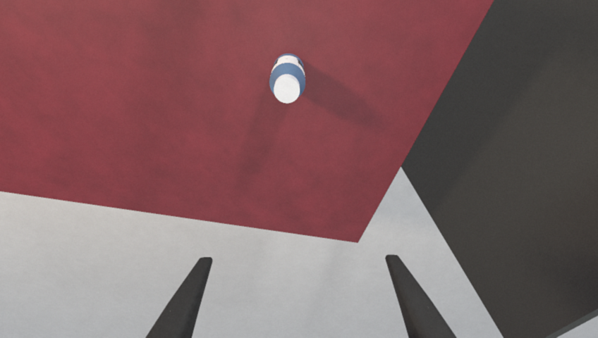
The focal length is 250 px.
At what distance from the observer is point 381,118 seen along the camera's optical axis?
0.415 metres

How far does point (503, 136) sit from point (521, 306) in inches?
13.86

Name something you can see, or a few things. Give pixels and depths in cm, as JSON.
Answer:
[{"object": "bottle", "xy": [288, 78], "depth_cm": 28.5}]

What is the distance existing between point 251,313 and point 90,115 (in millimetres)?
2543

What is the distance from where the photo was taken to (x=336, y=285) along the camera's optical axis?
2.185 meters

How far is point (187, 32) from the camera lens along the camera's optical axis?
340mm

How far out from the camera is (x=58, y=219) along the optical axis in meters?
1.683

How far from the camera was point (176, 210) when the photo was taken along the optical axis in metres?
0.529

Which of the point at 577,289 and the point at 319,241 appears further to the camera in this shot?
the point at 319,241

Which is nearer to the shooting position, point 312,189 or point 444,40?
point 444,40

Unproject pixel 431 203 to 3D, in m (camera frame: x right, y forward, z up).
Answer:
(0.406, 0.775, -0.105)

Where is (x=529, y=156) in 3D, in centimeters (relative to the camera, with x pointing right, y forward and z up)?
(46.6, 51.0, 2.5)

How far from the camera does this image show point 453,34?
13.55 inches

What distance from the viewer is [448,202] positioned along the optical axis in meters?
0.706

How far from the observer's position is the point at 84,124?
1.360 feet

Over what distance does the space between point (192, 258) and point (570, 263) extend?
6.758 feet

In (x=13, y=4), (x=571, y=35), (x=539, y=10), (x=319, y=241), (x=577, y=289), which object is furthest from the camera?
(x=319, y=241)

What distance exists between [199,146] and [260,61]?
7.22 inches
